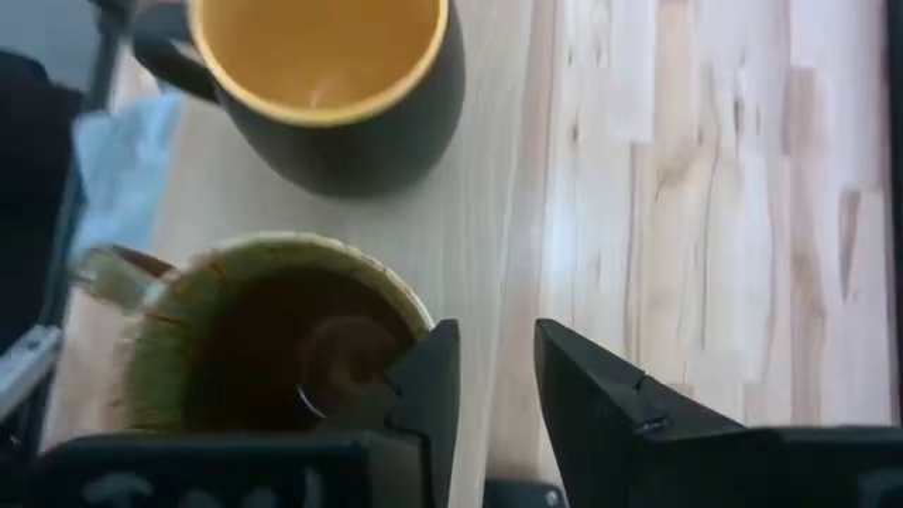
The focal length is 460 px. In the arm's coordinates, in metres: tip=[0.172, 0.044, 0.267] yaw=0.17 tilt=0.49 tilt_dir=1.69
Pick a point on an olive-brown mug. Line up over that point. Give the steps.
Olive-brown mug: pixel (268, 346)
Going straight down, the gripper lands at: (455, 322)
Error right in the image: about -0.087 m
Error up in the image: about -0.009 m
Image right, in the arm's axes = (cos(yaw), sin(yaw)) = (cos(0.17), sin(0.17)) = (0.986, 0.169)
Image up, in the arm's axes = (-sin(yaw), cos(yaw)) = (-0.169, 0.986)
Move = error right * image right + error up * image up = -0.087 * (0.986, 0.169) + (-0.009) * (-0.169, 0.986) = (-0.084, -0.024) m
Goal = tip + move = (0.172, 0.044) + (-0.084, -0.024) = (0.088, 0.020) m
Distance to move = sqrt((-0.084)^2 + (-0.024)^2) = 0.087 m
Already lined up (within 0.02 m)? 0.087 >= 0.02, so no
